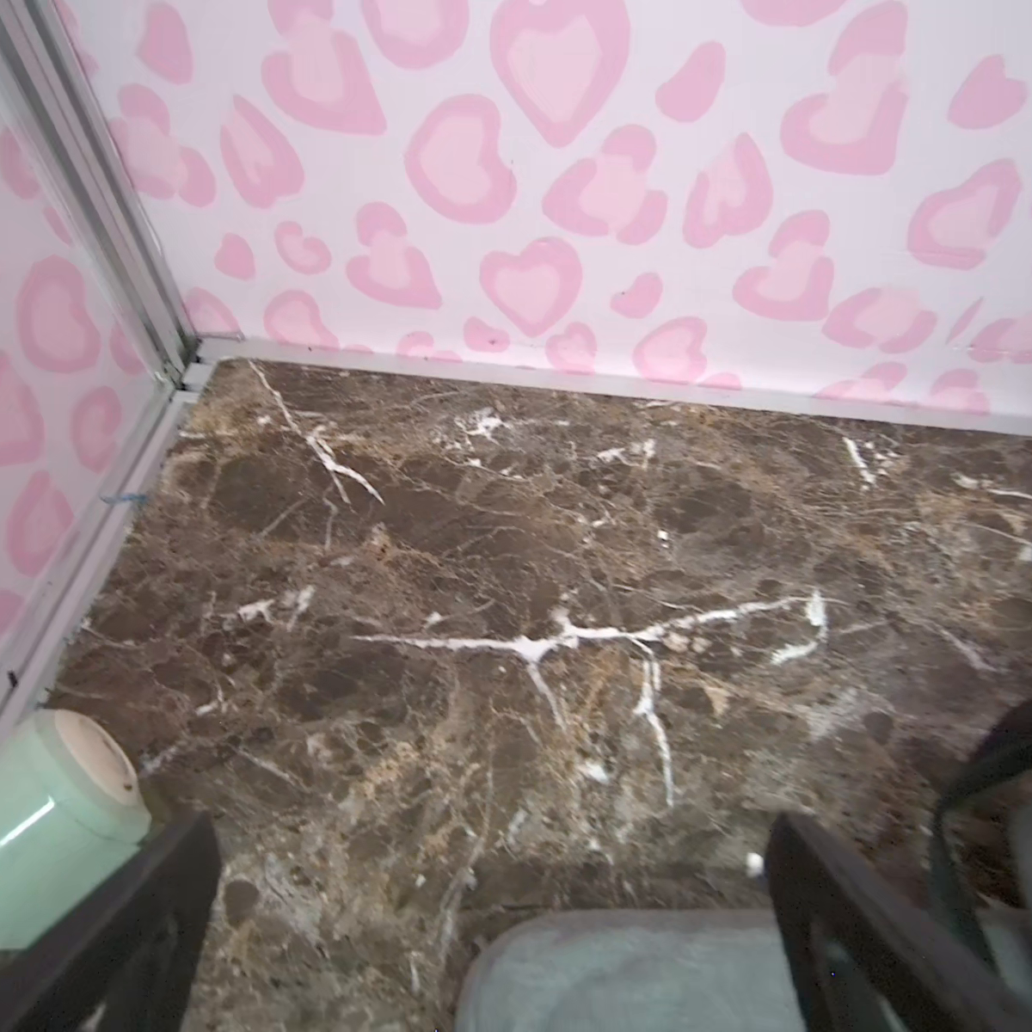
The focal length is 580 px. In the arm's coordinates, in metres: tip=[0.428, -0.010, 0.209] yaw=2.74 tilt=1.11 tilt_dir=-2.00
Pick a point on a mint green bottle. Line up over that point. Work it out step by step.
Mint green bottle: pixel (12, 839)
Spot straight below the gripper: (476, 923)
Offset right in the image ≈ -0.158 m
Offset up in the image ≈ 0.017 m
Image right, in the arm's axes = (cos(yaw), sin(yaw)) = (cos(2.74), sin(2.74)) = (-0.920, 0.391)
Image up, in the arm's axes = (-sin(yaw), cos(yaw)) = (-0.391, -0.920)
Move = offset right * image right + offset up * image up = -0.158 * (-0.920, 0.391) + 0.017 * (-0.391, -0.920) = (0.139, -0.077) m
Goal = tip + move = (0.428, -0.010) + (0.139, -0.077) = (0.567, -0.087) m
Length of the move = sqrt(0.139^2 + (-0.077)^2) = 0.159 m
Lined up already (within 0.02 m)? 0.159 >= 0.02, so no
